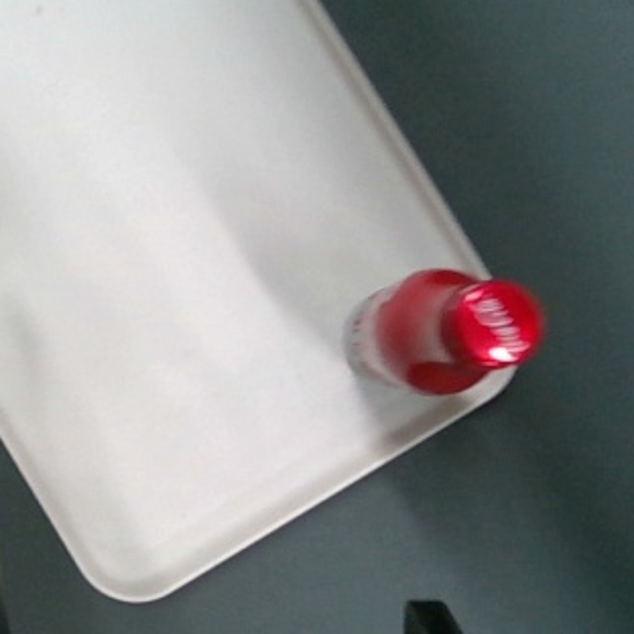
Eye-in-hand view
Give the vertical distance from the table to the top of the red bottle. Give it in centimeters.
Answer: 19.0
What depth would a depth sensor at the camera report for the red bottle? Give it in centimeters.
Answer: 26.9
